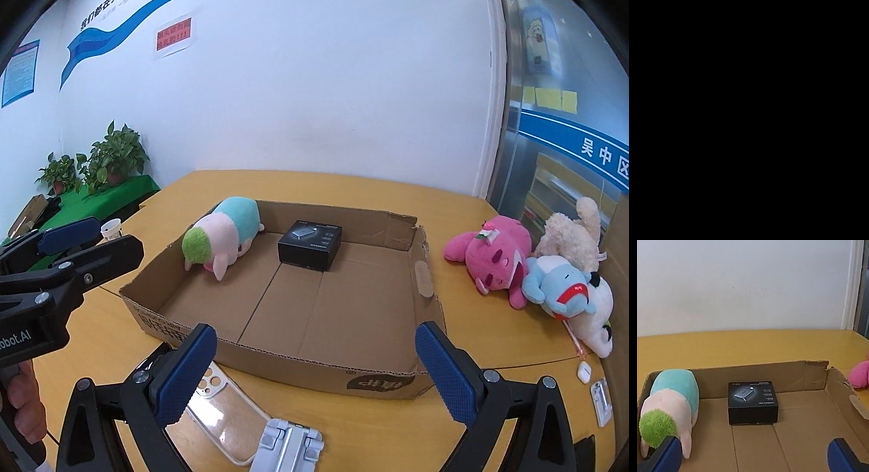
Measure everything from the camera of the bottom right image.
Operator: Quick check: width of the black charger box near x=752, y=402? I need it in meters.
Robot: About 0.100 m across.
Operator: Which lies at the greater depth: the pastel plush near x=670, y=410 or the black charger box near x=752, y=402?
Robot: I'd go with the black charger box.
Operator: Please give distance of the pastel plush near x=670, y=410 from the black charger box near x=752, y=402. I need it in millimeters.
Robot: roughly 173 mm
